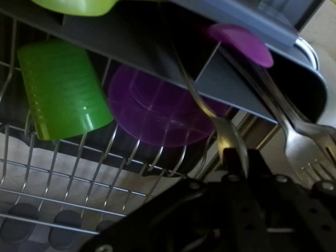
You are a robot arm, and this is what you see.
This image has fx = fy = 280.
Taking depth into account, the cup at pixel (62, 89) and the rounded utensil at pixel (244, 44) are 0.177m apart.
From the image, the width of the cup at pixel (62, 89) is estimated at 0.066m.
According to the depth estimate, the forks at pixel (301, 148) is 0.226m from the camera.
